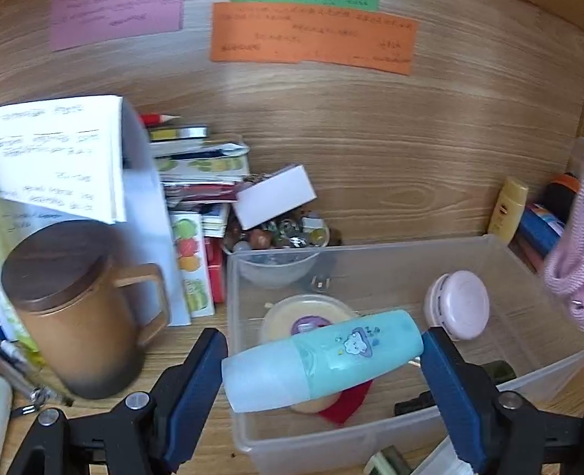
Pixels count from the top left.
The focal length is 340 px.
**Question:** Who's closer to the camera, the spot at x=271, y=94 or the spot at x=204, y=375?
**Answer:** spot at x=204, y=375

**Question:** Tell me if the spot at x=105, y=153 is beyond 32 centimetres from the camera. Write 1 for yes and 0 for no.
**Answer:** 0

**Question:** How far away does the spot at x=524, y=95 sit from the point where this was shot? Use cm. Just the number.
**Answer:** 33.7

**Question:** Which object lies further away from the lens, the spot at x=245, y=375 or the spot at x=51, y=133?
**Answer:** spot at x=51, y=133

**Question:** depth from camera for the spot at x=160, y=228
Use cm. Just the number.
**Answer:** 23.7

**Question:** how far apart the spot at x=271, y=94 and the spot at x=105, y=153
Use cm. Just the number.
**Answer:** 20.8

